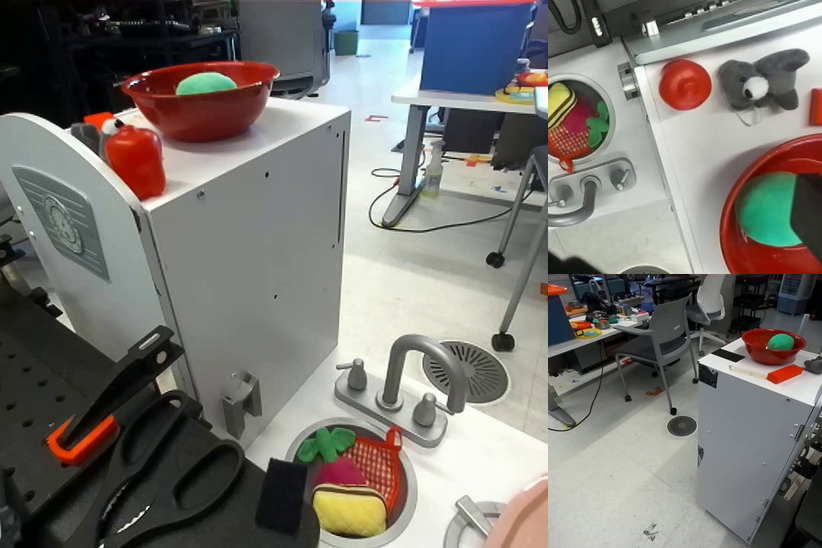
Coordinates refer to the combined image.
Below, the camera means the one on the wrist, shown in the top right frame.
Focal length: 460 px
> I need to know which is nearer the camera, point (660, 267) or point (711, 133).
point (711, 133)
> Need depth of point (736, 44) from the camera. (Unit: m) Number only.
0.394
> Do you think point (659, 110) or point (609, 1) is closer to the camera?
point (659, 110)
> Is the camera more than 3 meters away from point (673, 266)? Return a boolean.
False
> Between point (711, 133) and point (660, 267), what's the distance? (Unit: m) Number only.
0.998
> What's the camera depth reading for point (598, 128)? (Unit: m) Number only.
0.793
